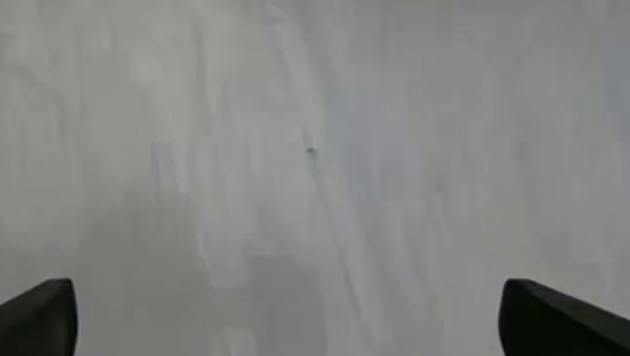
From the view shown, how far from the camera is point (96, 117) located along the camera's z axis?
177 mm

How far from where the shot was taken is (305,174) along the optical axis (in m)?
0.19

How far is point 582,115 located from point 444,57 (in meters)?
0.05

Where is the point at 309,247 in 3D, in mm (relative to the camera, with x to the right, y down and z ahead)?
(-2, 22, 191)

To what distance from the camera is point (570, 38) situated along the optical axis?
0.22 m

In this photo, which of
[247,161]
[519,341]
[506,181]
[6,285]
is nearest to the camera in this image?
[519,341]

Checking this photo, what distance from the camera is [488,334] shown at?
0.20m

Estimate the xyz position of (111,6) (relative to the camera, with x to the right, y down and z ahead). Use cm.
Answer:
(-6.1, -5.2, 18.2)

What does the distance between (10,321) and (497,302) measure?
0.535 ft

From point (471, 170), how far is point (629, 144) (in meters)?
0.06

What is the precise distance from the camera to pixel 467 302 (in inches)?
8.01

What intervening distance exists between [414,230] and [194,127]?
0.252ft

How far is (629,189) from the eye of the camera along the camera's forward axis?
224mm

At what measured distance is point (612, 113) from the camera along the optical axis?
0.23 metres

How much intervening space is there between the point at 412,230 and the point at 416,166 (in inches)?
0.81

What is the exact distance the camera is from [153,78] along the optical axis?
183 mm

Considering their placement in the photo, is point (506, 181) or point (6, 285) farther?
point (506, 181)

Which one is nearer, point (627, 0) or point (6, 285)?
point (6, 285)

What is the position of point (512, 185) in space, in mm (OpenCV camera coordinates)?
(64, 3, 212)

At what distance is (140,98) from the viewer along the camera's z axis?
181mm

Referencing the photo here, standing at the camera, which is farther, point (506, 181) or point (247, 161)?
point (506, 181)

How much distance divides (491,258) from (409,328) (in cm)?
3.6

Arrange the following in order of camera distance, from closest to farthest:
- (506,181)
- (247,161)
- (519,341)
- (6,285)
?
(519,341), (6,285), (247,161), (506,181)
